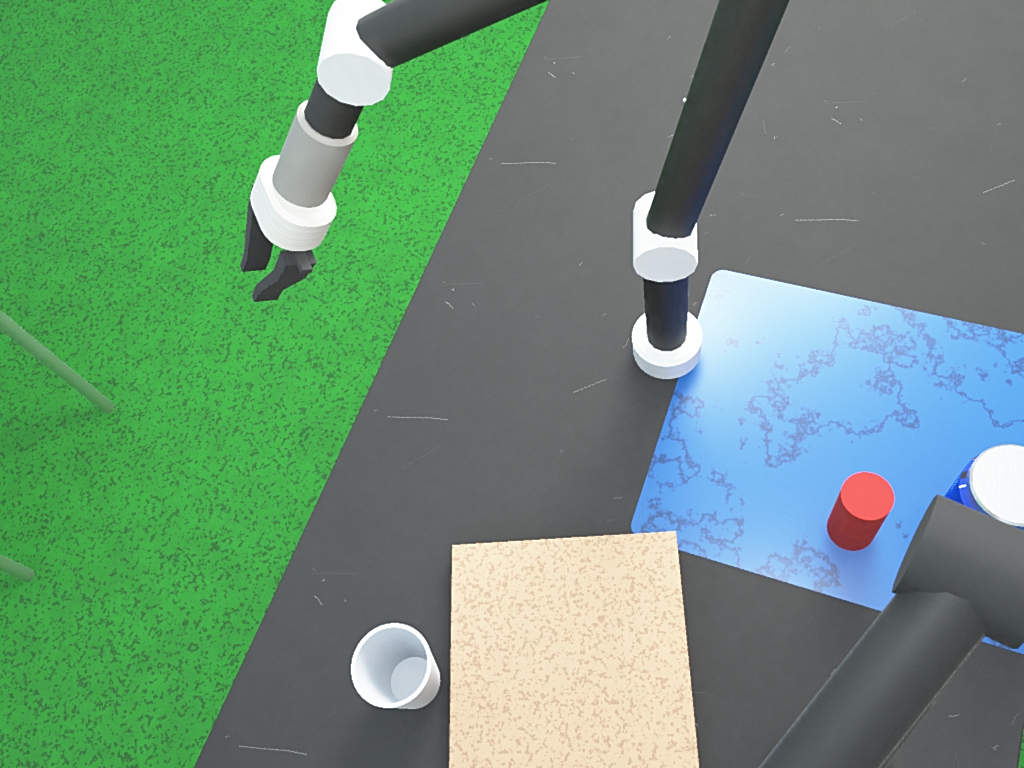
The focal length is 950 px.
Length of the straight line joining the cup at (x=395, y=668) and the cylinder at (x=860, y=511) in millimetres? Number only.
427

Length of the straight line joining the spot at (x=707, y=212) and the spot at (x=938, y=672) in millimetres? Number only.
659

Length of the straight line joining the spot at (x=507, y=647) and the spot at (x=19, y=508) in millimetres? Number only.
1546

Length of the straight line joining the spot at (x=845, y=45) and the spot at (x=424, y=646) in millimetres? Number only.
833

Guess how far the cylinder at (x=860, y=511) is from the lens. (Unit: millimetres) Number only.
779

How far does the camera sit from the cup at (x=395, y=668) in millimetres? Number only.
861

Determine whether the spot at (x=845, y=45) or the spot at (x=938, y=672) is closer to the camera.
spot at (x=938, y=672)

